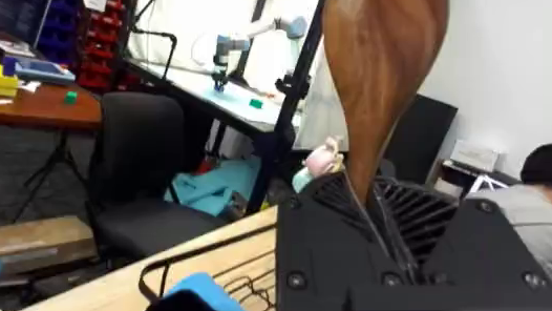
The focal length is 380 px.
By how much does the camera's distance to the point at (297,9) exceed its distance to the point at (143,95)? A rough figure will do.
Approximately 0.7 metres.
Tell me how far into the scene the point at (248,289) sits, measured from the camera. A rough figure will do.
Approximately 0.5 metres.
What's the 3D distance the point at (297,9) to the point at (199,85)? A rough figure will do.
Approximately 0.7 metres.
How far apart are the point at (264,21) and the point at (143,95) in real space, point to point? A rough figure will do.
Approximately 1.1 metres.
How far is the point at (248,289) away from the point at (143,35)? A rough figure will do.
Approximately 2.1 metres.
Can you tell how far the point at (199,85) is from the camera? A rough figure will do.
Approximately 2.2 metres.
